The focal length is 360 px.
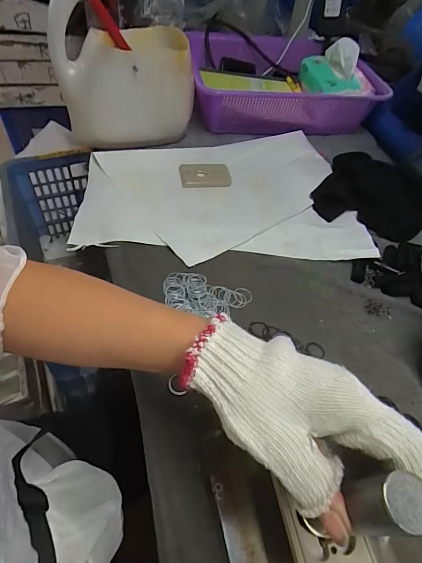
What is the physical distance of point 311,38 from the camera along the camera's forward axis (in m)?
0.75

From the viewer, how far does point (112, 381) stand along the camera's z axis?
2.115 ft

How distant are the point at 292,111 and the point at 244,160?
0.13 metres

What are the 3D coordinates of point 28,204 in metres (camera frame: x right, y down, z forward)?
(-0.417, -0.177, 0.814)

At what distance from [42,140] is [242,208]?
0.78m

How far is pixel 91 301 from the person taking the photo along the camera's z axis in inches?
10.23

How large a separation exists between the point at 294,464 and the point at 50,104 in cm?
168.0

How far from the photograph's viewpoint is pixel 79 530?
0.30m

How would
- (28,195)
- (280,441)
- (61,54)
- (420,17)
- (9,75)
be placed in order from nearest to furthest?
1. (280,441)
2. (61,54)
3. (420,17)
4. (28,195)
5. (9,75)

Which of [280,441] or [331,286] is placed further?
[331,286]

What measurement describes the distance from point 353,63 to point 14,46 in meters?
1.27

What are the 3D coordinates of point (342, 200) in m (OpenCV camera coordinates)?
(0.196, -0.121, 0.531)

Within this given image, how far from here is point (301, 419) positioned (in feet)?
0.65

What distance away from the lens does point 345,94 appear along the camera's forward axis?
0.61 m

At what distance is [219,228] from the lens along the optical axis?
48.3cm

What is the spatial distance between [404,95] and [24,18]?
1.27 meters

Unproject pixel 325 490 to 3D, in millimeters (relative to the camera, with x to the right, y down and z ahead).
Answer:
(60, 109, 186)

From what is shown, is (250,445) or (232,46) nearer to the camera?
(250,445)

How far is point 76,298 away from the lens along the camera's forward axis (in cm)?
26.3

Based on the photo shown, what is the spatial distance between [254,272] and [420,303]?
209 mm

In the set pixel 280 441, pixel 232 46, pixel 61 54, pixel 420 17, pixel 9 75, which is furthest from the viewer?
pixel 9 75

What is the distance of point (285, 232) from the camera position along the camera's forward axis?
1.620 ft

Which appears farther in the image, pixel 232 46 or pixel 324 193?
pixel 232 46
